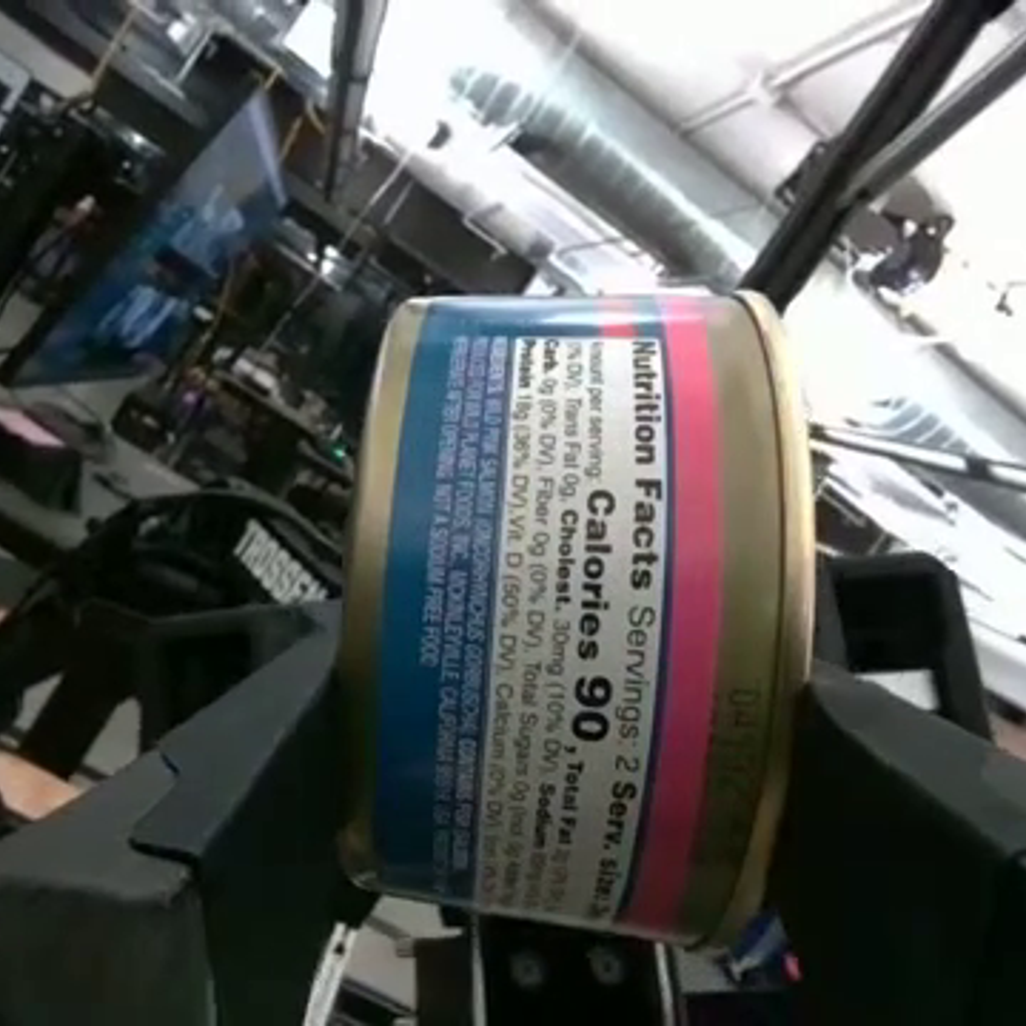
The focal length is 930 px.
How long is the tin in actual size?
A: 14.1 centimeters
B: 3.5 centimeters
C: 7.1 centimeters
C

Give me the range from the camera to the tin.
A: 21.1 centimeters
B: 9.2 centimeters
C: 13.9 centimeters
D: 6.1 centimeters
B

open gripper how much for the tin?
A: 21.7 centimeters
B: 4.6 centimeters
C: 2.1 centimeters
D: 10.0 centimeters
B

